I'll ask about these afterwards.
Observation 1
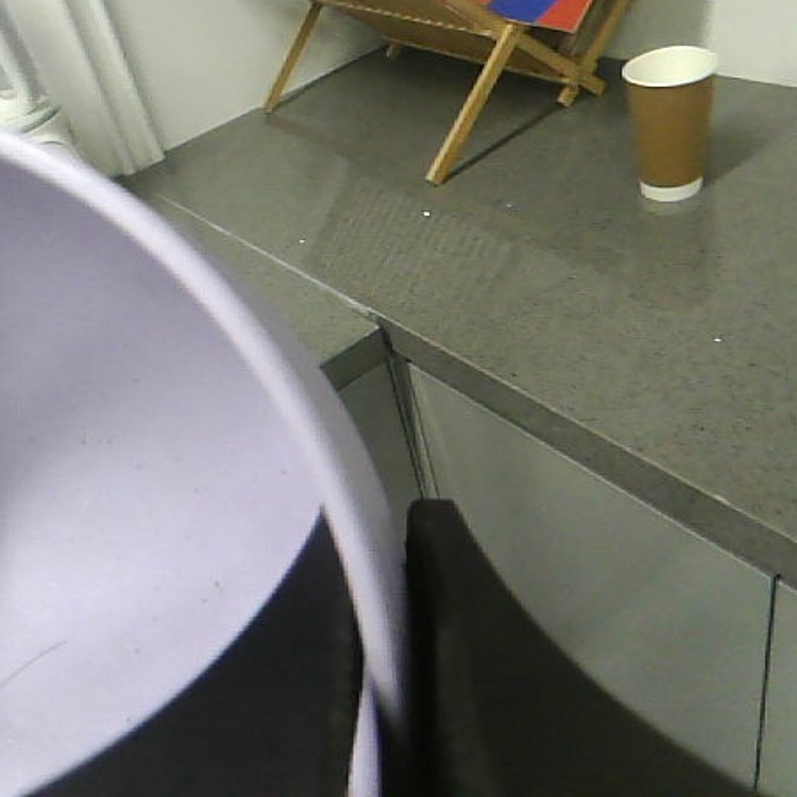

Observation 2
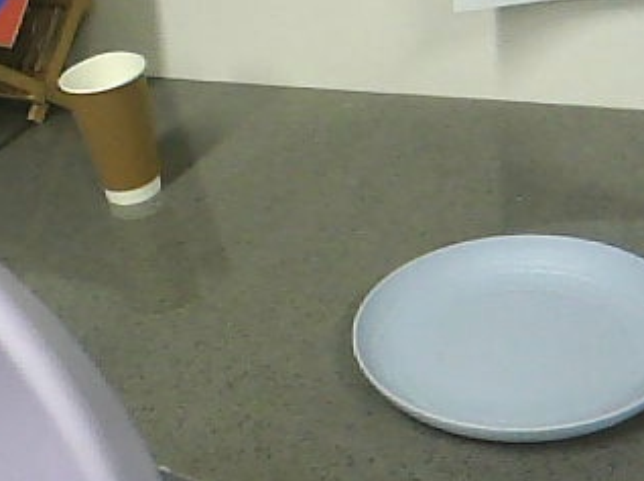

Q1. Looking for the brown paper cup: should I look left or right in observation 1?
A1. Right

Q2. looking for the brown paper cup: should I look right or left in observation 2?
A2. Left

